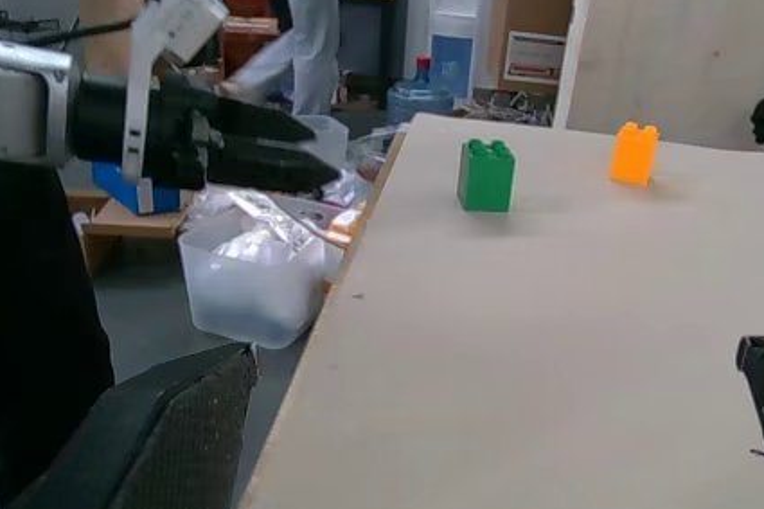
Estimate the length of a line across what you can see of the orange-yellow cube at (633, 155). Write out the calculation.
Actual size ~ 4.5 cm
Edge pixels: (628, 184), (639, 128)
Size in pixels = sqrt((639 - 628)**2 + (184 - 128)**2) = 57 px
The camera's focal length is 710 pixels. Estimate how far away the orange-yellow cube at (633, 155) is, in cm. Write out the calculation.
Depth = focal length * actual size / size in pixels = 710 * 4.5 / 57 = 56.1 cm
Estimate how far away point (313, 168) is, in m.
0.425
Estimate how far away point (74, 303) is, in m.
0.827
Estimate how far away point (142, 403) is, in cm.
7.5
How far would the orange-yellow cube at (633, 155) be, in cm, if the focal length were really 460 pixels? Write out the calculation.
Depth = focal length * actual size / size in pixels = 460 * 4.5 / 57 = 36.3 cm
